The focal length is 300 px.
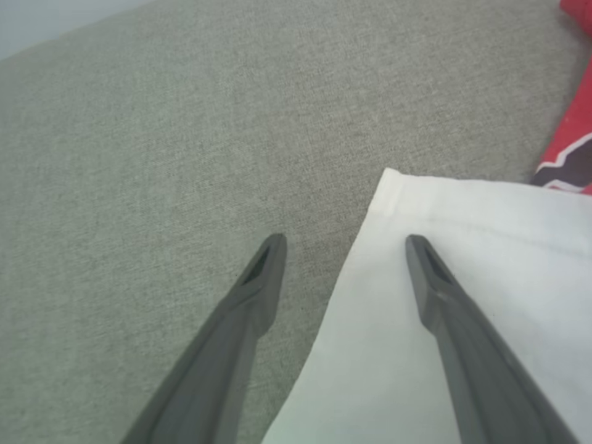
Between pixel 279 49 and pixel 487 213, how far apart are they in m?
0.137

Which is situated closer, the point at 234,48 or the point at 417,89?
the point at 417,89

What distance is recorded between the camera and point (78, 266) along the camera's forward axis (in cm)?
14.7

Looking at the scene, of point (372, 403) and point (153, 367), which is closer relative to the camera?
point (372, 403)

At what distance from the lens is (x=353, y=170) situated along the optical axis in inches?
5.15

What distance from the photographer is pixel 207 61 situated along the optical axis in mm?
178

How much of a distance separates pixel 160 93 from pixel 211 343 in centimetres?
15.4

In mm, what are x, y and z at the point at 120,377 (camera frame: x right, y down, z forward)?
(-70, 63, 126)

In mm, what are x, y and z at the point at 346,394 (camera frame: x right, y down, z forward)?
(18, 62, 103)

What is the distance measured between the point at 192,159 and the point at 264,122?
0.128ft

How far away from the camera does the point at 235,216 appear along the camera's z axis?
13.6cm

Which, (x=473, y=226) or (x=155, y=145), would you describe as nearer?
(x=473, y=226)

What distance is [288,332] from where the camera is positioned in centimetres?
11.5

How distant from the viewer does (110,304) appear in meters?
0.137

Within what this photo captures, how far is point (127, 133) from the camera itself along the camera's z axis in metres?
0.170

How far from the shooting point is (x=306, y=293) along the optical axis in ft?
0.388

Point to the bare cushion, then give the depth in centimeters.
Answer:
[126,154], 16.4 centimeters

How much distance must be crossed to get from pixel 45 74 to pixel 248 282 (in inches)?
8.88
